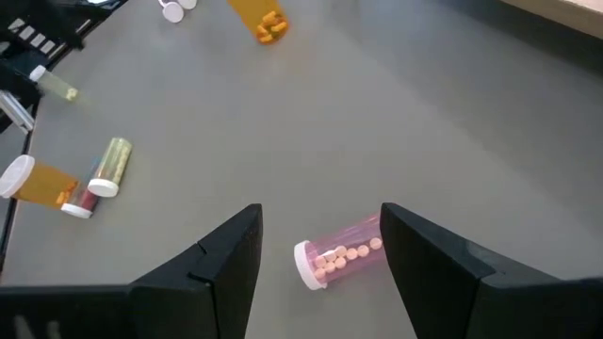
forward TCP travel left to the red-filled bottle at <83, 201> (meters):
0.195
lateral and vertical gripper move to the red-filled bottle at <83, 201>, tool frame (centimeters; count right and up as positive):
-24.5, -9.2
